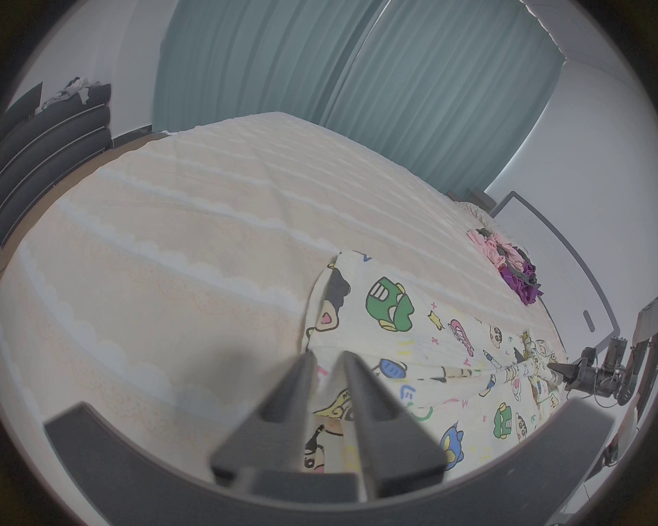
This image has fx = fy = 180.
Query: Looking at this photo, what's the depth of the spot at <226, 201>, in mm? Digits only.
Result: 167
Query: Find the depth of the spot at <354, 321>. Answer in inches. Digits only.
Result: 4.4
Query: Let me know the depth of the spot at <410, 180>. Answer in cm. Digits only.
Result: 76.2
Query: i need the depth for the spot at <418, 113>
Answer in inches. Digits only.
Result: 40.3
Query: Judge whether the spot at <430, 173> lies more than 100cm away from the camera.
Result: Yes
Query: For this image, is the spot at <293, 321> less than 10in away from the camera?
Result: Yes
